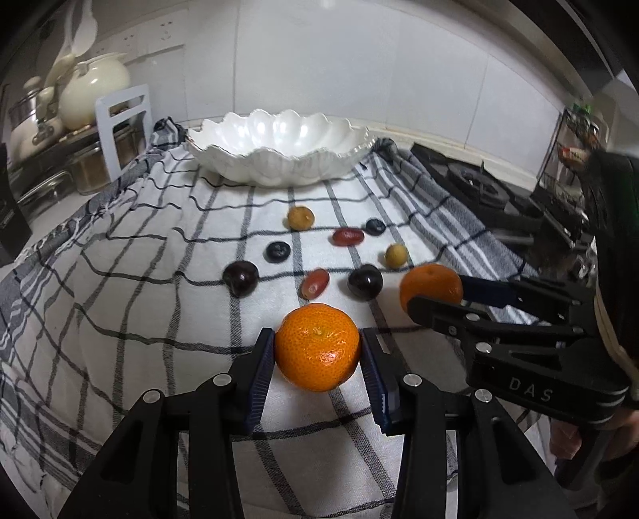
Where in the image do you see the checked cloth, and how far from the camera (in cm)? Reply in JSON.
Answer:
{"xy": [132, 319], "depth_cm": 15.3}

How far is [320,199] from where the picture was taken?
300mm

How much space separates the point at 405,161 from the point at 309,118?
0.707 feet

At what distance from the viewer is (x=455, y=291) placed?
0.14 m

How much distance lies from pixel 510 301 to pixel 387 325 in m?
0.10

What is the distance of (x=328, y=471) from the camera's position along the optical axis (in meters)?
0.10

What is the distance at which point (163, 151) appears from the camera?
14.24 inches

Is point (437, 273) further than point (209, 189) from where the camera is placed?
No

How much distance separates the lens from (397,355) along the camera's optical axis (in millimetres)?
161

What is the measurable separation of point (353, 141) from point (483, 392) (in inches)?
16.09

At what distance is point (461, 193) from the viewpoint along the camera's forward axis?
0.26m

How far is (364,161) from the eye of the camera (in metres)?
0.41

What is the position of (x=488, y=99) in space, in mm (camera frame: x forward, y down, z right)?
(412, -460, 461)

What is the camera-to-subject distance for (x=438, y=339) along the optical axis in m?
0.17

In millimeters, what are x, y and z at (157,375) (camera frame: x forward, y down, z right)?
(128, 70, -106)

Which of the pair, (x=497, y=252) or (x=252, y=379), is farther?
(x=497, y=252)

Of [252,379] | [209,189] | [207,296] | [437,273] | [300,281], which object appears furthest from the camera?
[209,189]

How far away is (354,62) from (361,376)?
54.6 centimetres
